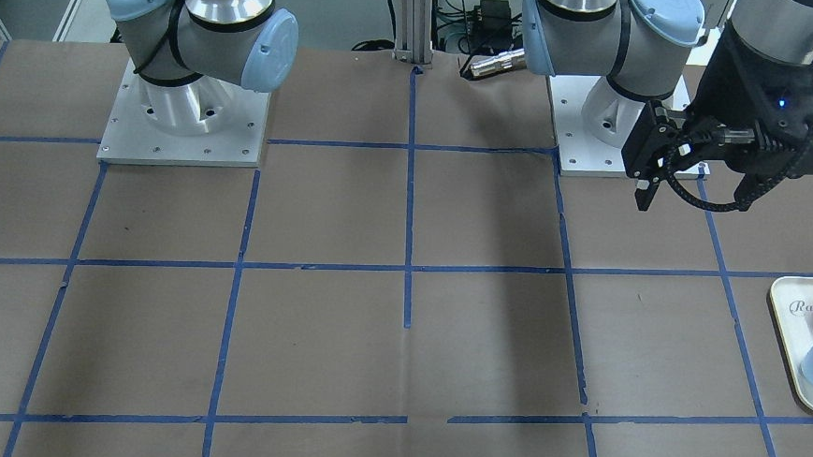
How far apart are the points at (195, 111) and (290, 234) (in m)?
0.27
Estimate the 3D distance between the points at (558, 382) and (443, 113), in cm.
53.3
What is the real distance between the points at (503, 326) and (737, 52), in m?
0.55
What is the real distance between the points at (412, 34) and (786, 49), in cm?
85.6
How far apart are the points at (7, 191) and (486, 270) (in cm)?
74.8
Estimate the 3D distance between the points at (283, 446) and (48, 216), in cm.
53.5
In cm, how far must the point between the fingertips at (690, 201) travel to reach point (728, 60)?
16.0
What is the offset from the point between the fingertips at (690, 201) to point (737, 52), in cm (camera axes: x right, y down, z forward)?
-2.3, -7.0, -15.2
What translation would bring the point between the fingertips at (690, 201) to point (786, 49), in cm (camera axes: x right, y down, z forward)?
-0.1, -6.4, -17.2
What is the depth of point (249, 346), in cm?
89.9
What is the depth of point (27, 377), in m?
0.86
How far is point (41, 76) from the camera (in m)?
1.14
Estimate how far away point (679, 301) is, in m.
0.97
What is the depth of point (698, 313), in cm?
95.6
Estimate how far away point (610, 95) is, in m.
1.05
